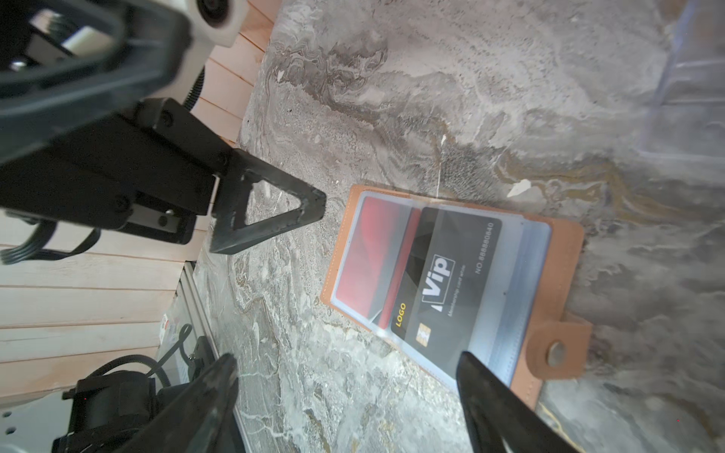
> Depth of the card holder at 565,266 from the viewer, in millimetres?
about 125 millimetres
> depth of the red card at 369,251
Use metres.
about 0.20 metres
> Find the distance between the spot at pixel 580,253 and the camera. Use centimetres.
about 13 centimetres
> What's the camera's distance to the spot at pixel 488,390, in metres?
about 0.08 metres
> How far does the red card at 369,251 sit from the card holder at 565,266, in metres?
about 0.12 metres
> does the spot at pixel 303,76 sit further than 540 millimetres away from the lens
nope
